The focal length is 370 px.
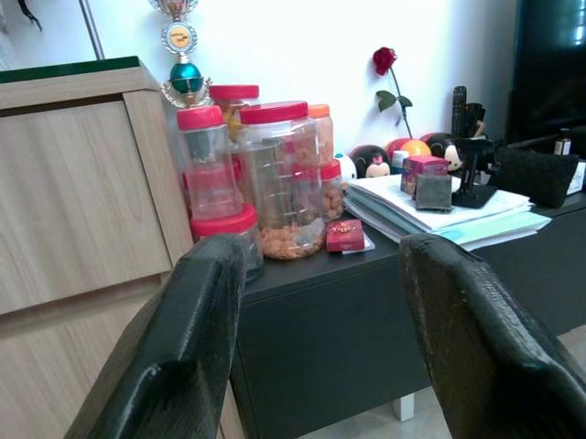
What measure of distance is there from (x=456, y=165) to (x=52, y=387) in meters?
0.932

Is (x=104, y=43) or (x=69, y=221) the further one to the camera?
(x=104, y=43)

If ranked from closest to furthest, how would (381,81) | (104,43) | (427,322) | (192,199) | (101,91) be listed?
1. (427,322)
2. (101,91)
3. (192,199)
4. (104,43)
5. (381,81)

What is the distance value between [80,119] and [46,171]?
4.8 cm

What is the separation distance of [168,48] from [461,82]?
765 mm

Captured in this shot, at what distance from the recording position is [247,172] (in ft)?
2.077

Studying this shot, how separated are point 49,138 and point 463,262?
30.7 centimetres

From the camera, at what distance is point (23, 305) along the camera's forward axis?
31.1 centimetres

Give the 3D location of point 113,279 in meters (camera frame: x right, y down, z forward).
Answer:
(-0.161, 0.055, 0.326)

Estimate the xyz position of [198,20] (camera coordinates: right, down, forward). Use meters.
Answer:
(-0.206, -0.419, 0.785)

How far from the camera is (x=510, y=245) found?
0.690 metres

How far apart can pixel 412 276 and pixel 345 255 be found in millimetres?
558

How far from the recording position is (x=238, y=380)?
0.598 m

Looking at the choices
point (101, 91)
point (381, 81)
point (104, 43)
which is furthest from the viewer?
point (381, 81)

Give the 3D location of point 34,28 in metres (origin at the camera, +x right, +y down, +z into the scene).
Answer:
(-0.498, -0.361, 0.709)

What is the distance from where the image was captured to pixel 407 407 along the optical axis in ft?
3.000

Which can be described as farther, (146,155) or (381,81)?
(381,81)

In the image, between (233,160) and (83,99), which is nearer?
(83,99)

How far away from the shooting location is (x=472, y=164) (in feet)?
2.099

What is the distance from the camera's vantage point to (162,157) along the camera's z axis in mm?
303

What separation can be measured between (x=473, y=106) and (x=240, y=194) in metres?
0.738

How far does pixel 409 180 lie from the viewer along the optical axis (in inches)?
28.37

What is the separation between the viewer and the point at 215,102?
713 millimetres
